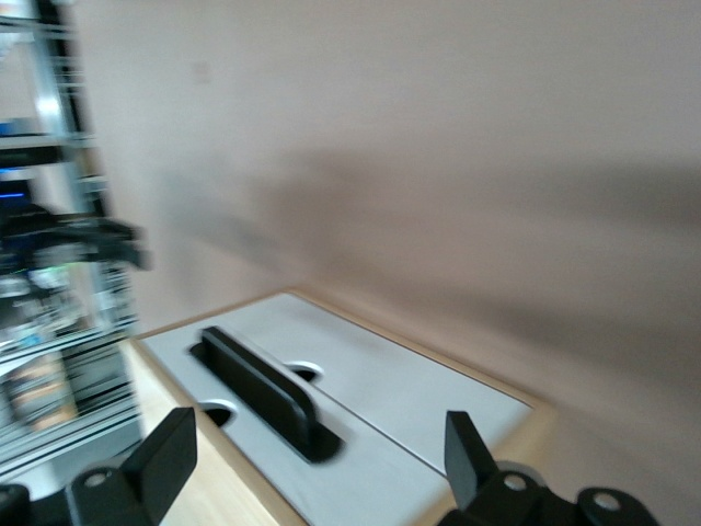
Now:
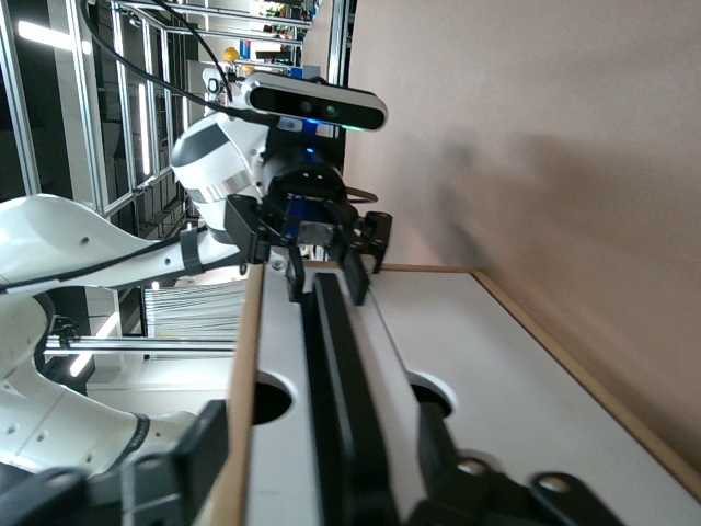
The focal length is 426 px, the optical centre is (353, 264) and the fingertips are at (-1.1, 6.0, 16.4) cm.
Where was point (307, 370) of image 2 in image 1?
[229, 390]
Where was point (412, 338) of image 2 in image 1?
[274, 347]
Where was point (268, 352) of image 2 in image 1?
[197, 390]
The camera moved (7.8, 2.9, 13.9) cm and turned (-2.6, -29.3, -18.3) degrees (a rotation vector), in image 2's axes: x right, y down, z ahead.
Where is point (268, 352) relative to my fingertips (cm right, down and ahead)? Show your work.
In image 1: (197, 390)
Lens distortion: small
Corrected for the turn = (197, 390) rotated by (2.6, 29.3, 18.3) degrees = (393, 344)
Disparity in x = 393 - 268 = 125 px
Pixels from centre = 393 - 353 = 40 px
Depth = (focal length * move right - pixels from centre * move ahead) / disparity = (426 * 7.8 - 40 * 13.9) / 125 = (3322.8 - 556) / 125 = 2766.8 / 125 = 22.1 cm
Right of the camera = (x - centre x) * depth / focal length = (268 - 353) * 22.1 / 426 = -4.4 cm
Down from the camera = (y - centre y) * depth / focal length = (352 - 264) * 22.1 / 426 = 4.6 cm
Offset = (right, down, depth) - fingertips = (-4.4, 4.6, 22.1) - (-1.1, 6.0, 16.4) = (-3.3, -1.4, 5.7) cm
If I closed now, would that point be between the fingertips? no
